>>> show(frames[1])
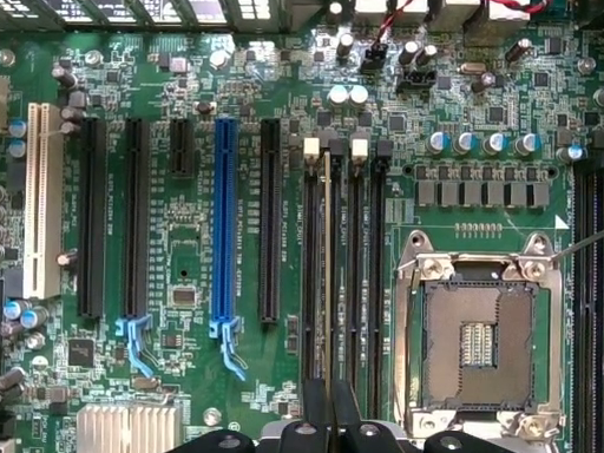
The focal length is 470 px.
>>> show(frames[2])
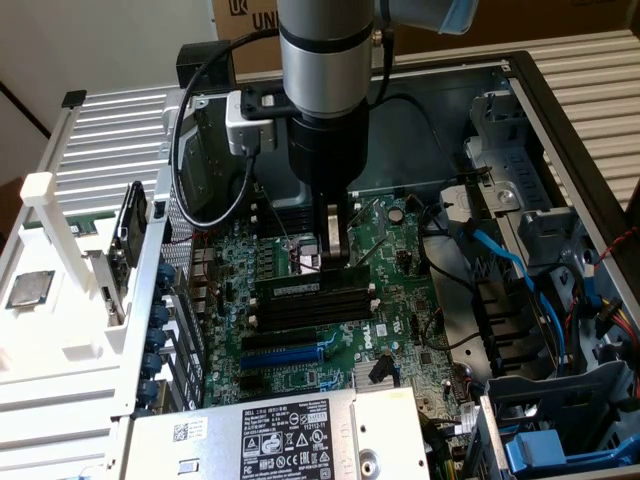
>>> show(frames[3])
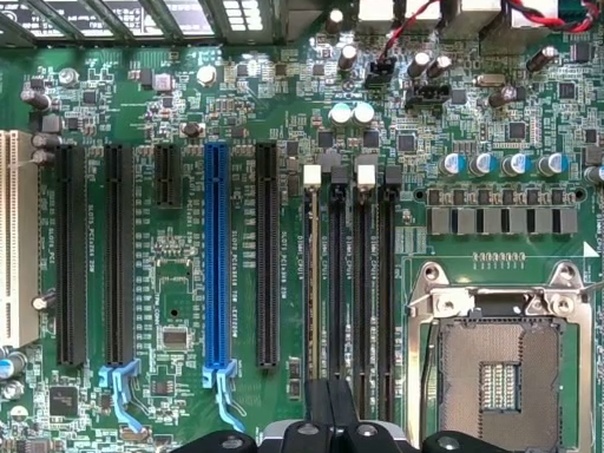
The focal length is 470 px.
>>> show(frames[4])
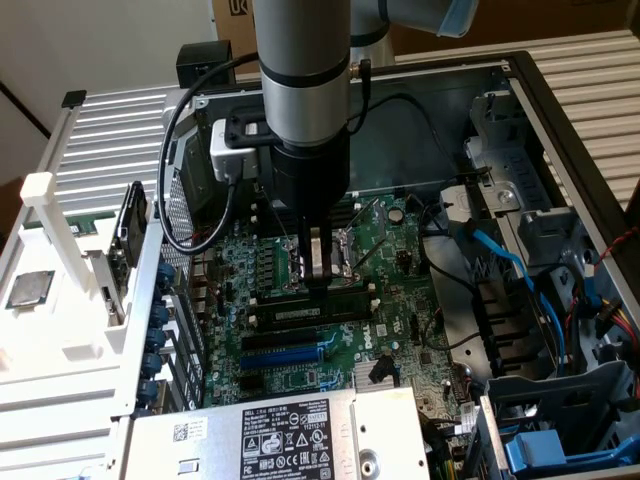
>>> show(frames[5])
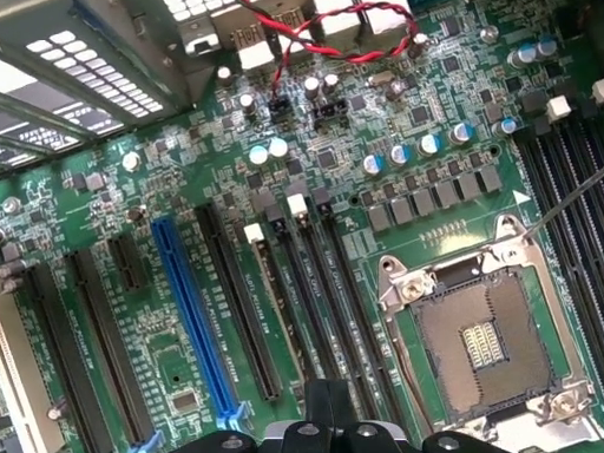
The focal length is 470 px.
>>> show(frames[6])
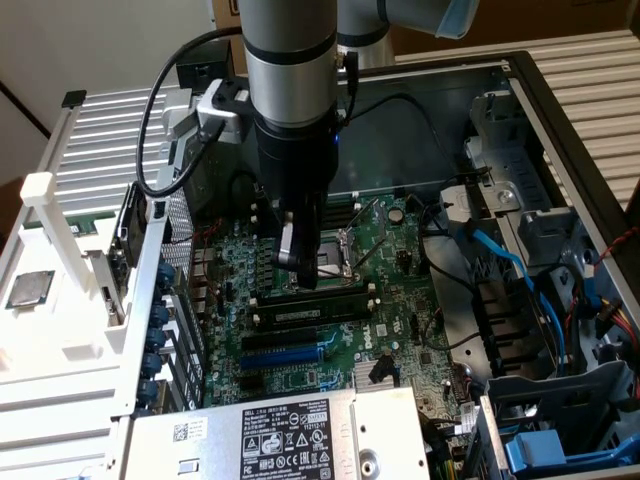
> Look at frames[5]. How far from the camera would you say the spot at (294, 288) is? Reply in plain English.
Looks like 20.7 centimetres.
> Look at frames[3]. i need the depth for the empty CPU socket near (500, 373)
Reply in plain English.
19.6 centimetres or so.
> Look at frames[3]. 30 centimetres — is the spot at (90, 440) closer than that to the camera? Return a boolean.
true
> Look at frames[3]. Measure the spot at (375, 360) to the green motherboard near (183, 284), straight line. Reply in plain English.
I get 8.7 centimetres.
